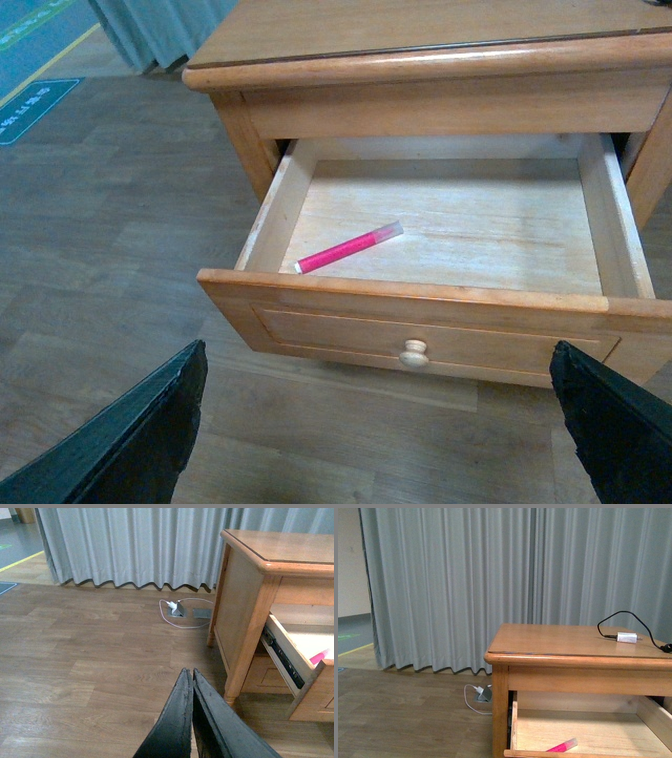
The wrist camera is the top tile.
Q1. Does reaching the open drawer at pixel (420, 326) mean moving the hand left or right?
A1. right

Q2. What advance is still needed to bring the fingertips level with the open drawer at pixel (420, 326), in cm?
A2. 18.9

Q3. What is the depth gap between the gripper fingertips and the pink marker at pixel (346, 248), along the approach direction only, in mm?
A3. 338

